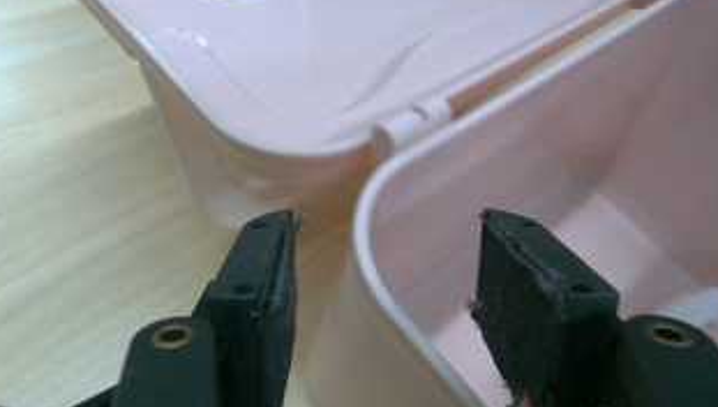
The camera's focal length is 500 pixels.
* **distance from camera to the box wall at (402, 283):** 24 cm
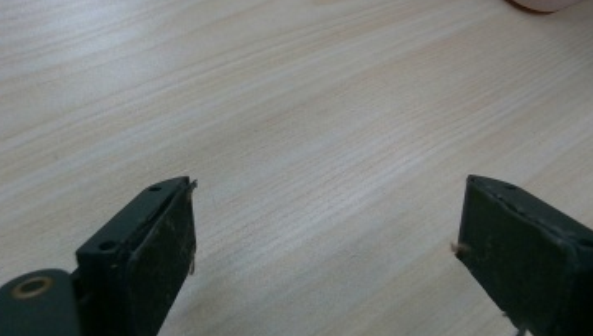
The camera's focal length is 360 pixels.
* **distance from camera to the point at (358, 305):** 12 cm
